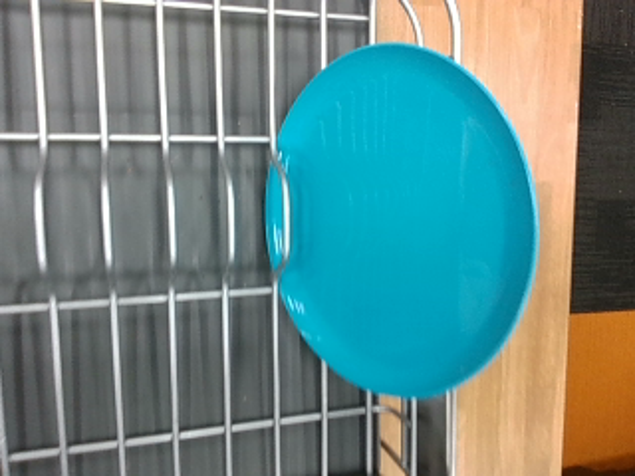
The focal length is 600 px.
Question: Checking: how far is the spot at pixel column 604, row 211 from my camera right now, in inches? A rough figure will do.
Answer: 53 inches

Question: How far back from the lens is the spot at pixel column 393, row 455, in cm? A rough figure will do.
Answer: 40 centimeters

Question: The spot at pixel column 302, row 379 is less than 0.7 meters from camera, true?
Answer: Yes

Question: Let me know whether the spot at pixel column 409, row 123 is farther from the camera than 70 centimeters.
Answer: No

